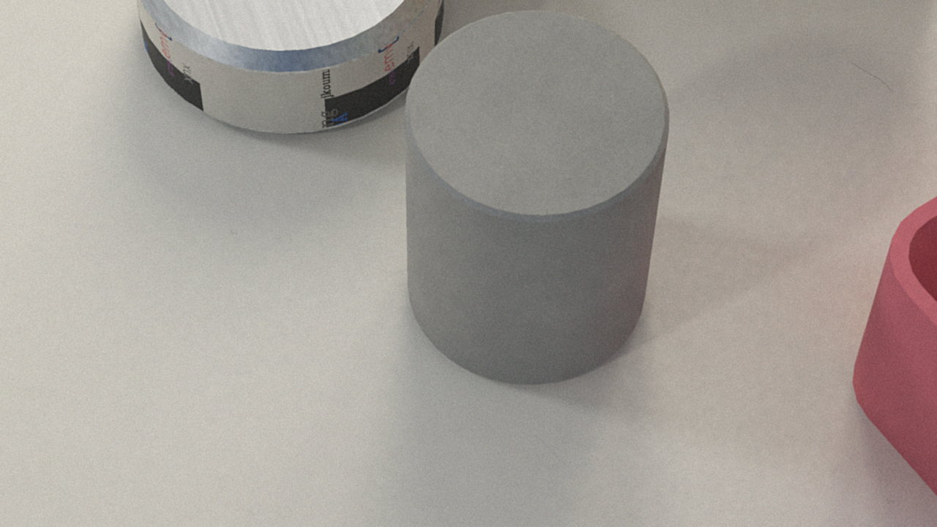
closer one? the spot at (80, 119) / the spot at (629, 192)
Going with the spot at (629, 192).
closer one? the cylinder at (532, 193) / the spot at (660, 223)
Going with the cylinder at (532, 193).
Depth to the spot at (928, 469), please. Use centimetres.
The camera is 57.4 cm from the spot at (928, 469).
